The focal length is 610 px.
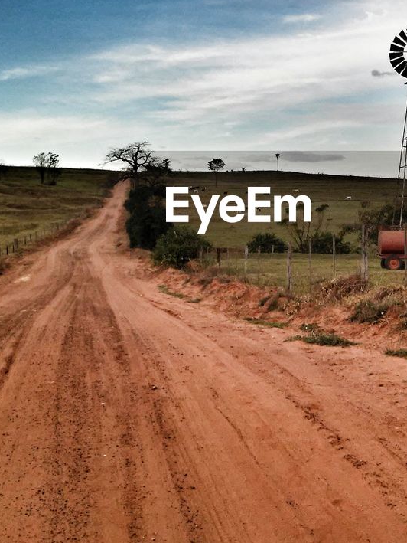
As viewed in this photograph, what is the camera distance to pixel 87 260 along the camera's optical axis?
42441 mm

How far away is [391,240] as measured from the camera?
33348 millimetres

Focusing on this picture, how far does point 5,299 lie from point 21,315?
5.87 meters

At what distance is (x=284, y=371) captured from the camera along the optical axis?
476 inches

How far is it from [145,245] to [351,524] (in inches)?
1779

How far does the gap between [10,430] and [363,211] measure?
55679 mm

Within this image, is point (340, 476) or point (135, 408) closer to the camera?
point (340, 476)

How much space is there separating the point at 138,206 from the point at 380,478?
48.9 metres

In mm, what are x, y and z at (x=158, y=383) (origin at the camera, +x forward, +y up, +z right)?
(11557, -2016, -801)

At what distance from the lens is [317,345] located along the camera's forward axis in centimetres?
1457

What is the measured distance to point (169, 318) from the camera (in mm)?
19294

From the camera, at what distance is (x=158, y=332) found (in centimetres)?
1656

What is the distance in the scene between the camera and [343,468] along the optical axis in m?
7.74

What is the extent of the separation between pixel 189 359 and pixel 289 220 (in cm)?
4749

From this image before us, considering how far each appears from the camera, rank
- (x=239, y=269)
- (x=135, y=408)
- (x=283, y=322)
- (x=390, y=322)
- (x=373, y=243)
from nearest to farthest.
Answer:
(x=135, y=408) → (x=390, y=322) → (x=283, y=322) → (x=239, y=269) → (x=373, y=243)

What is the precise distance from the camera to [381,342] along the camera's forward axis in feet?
46.2

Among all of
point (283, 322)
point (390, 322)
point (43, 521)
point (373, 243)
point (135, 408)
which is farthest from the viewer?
point (373, 243)

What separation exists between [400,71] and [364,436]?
93.4 feet

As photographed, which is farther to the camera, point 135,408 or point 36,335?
point 36,335

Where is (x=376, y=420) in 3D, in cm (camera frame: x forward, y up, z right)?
(931, -220, 259)

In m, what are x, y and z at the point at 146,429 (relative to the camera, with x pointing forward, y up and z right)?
(9.28, -2.27, -0.81)

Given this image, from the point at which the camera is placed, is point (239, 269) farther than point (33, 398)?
Yes

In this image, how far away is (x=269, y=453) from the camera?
8.26m
